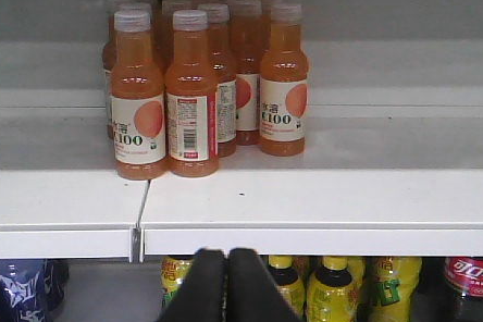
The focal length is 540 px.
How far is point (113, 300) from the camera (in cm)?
91.9
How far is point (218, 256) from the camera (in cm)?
11.4
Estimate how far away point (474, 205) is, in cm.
61.4
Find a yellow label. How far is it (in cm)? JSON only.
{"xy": [395, 273], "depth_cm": 76.1}
